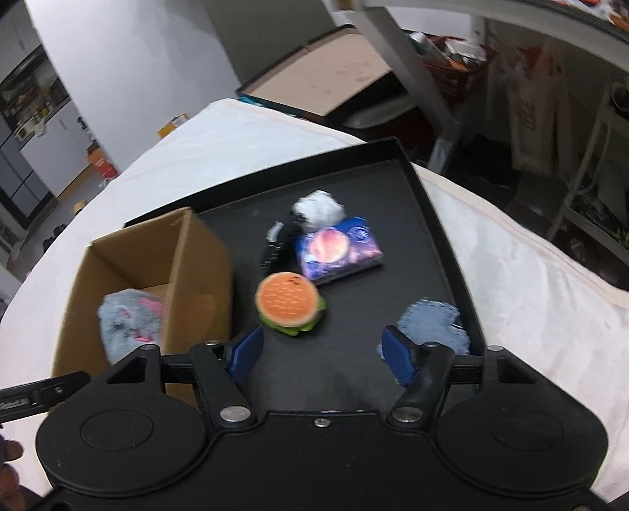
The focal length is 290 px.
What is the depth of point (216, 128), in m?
0.52
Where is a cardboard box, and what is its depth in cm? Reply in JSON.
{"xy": [199, 275], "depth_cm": 22.2}
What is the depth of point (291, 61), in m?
0.62
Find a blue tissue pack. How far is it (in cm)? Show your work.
Position in the image: (344, 249)
Opposite edges: (299, 263), (373, 237)
Size in the image = sqrt((373 - 299)^2 + (263 - 237)^2) = 78 px
True size ≈ 6.9 cm
Depth = focal length * true size / size in the image = 290 * 6.9 / 78 = 25.7 cm
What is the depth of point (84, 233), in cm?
47.4
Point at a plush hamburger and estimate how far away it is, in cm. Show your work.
Position in the image: (289, 304)
Opposite edges: (259, 284), (317, 321)
Size in the image = sqrt((317 - 259)^2 + (321 - 284)^2) = 69 px
True size ≈ 5.8 cm
Depth = focal length * true size / size in the image = 290 * 5.8 / 69 = 24.4 cm
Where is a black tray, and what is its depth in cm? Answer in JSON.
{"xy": [330, 368], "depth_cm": 22.2}
